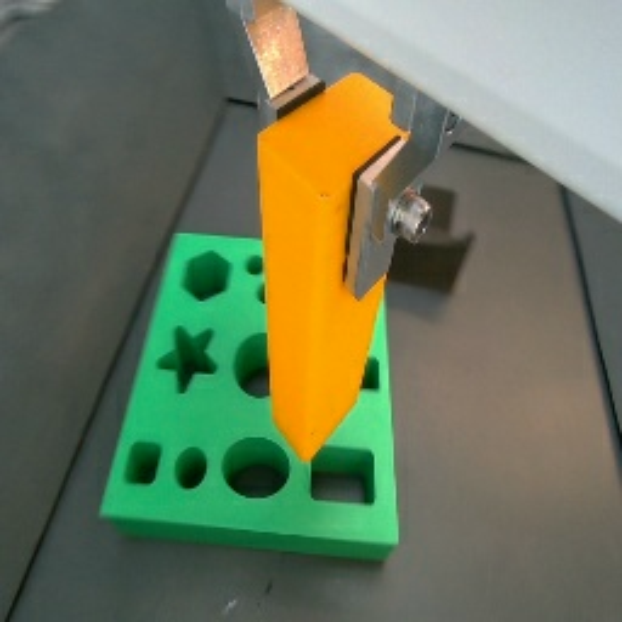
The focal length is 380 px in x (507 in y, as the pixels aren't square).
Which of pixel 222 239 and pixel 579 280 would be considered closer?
pixel 222 239

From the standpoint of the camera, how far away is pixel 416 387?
0.404m

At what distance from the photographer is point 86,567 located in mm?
316

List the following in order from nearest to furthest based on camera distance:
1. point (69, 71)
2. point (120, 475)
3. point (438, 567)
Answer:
point (120, 475) < point (438, 567) < point (69, 71)

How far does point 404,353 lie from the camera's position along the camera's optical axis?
1.384ft

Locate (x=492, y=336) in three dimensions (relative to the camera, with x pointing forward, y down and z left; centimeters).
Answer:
(43.6, 2.0, -21.7)

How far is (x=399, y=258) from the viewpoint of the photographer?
0.446 meters

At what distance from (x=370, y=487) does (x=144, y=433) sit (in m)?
0.194

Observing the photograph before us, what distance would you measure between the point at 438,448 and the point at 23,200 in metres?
0.430

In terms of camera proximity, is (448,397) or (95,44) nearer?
(448,397)

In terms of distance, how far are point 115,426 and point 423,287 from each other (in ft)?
1.187

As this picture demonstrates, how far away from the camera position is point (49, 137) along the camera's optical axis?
14.78 inches

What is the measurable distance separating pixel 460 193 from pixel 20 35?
1.760 feet

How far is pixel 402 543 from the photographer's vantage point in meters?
0.333

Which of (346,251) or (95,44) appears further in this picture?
(95,44)

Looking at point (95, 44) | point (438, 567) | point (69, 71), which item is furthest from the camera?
point (95, 44)

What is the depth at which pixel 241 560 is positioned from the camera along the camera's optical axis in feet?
1.059

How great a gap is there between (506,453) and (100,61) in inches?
21.47

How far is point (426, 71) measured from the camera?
0.076 meters

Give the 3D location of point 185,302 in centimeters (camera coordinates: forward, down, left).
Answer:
(38.2, -0.8, 11.8)

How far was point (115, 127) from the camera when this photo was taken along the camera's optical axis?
1.460ft

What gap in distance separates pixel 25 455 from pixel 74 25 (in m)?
0.342

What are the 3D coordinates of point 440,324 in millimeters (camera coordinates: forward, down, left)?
(441, 9, -159)
